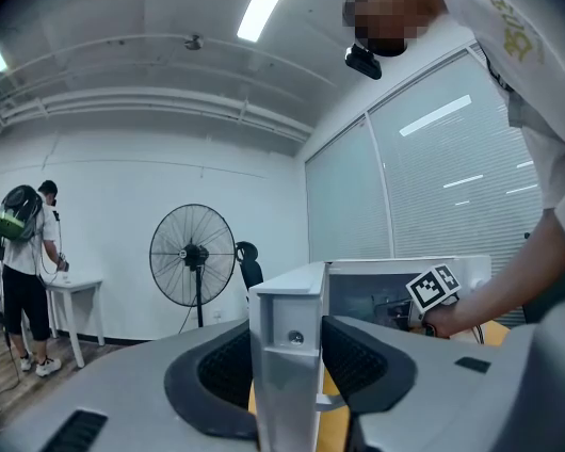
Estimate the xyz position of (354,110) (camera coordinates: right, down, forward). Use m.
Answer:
(0.740, -1.238, 1.429)

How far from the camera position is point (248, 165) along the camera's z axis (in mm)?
2129

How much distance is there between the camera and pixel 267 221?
202.3 centimetres

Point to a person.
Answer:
[23, 261]

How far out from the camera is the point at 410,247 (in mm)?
913

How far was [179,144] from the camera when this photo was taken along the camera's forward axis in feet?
5.868

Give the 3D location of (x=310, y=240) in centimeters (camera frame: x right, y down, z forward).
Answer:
(35.0, 17.7, 196.2)

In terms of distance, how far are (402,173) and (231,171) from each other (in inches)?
73.41

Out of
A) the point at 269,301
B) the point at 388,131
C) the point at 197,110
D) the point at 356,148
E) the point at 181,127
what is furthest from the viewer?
the point at 181,127

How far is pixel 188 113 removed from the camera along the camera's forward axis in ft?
5.225

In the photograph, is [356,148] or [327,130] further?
[327,130]

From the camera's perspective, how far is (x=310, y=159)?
2114 mm

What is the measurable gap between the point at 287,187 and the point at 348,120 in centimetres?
114.6

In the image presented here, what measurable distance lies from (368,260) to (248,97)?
265.0 cm

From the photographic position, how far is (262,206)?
2.055m

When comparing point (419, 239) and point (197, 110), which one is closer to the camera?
point (419, 239)

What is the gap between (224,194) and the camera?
74.88 inches

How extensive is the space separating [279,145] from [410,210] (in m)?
2.100
